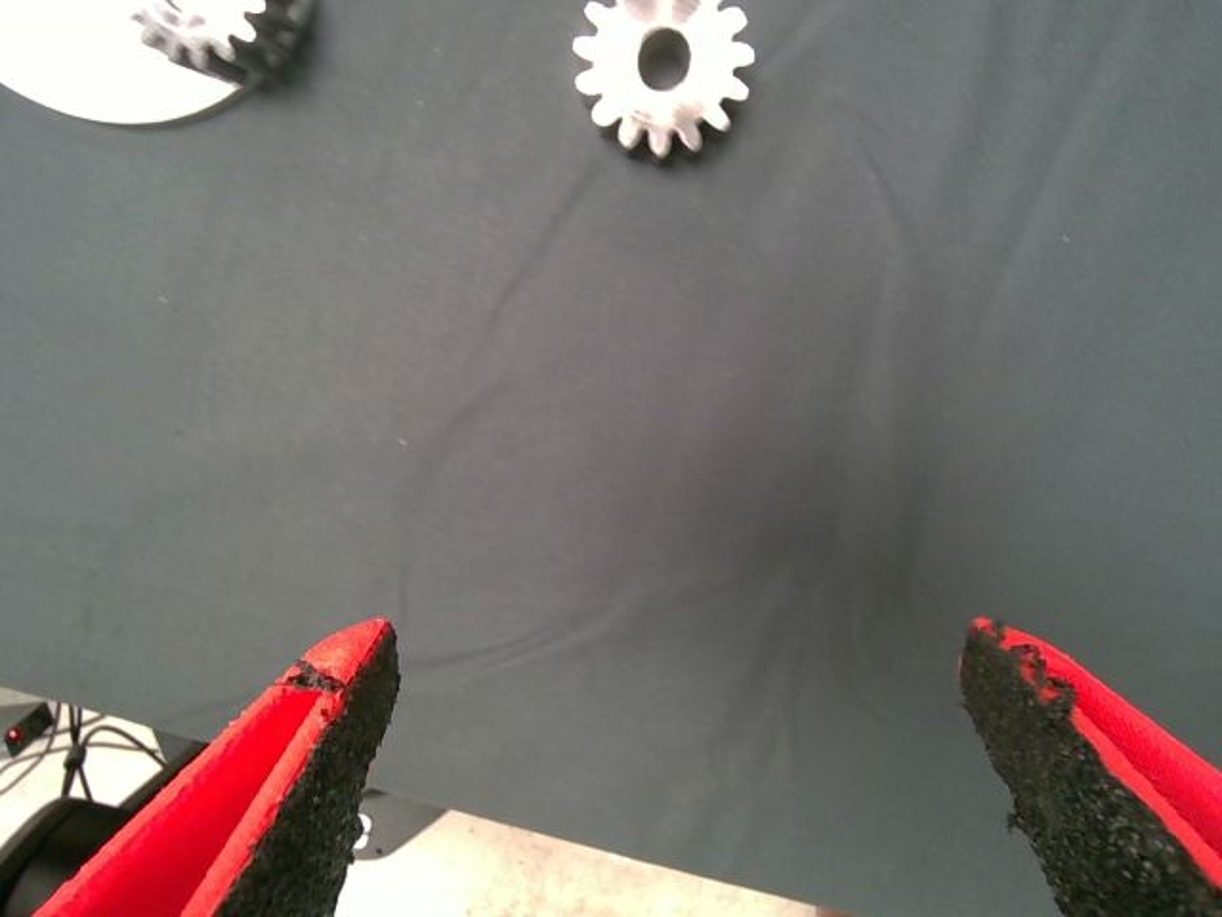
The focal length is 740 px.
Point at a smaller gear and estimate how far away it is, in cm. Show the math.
Position in the image: (231, 39)
Edges: (146, 42), (294, 42)
Apparent size = 294 − 146 = 148 px
Real size ≈ 4.1 cm
Depth = focal length × real size / apparent size = 740 × 4.1 / 148 = 20.5 cm
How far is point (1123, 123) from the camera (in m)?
0.24
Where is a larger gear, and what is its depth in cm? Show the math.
Position in the image: (697, 27)
Edges: (577, 79), (737, 79)
Apparent size = 737 − 577 = 160 px
Real size ≈ 4.6 cm
Depth = focal length × real size / apparent size = 740 × 4.6 / 160 = 21.3 cm
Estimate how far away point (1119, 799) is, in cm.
7.0
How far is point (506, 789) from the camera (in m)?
0.31
